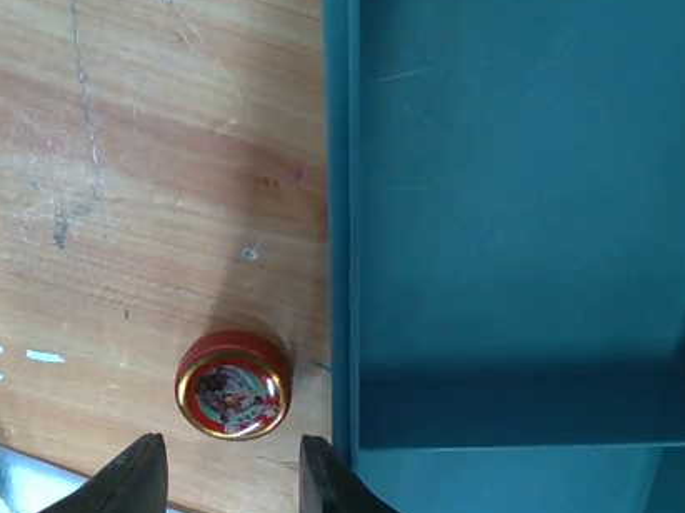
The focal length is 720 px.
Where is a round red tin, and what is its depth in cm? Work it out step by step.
Location: (232, 383)
Endpoints: (174, 384), (292, 384)
Apparent size = 292 - 174 = 118 px
Physical size ~ 2.6 cm
Depth = focal length * physical size / apparent size = 720 * 2.6 / 118 = 15.9 cm
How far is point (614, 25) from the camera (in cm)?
12.0
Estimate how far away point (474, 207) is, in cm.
13.7
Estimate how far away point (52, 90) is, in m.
0.132
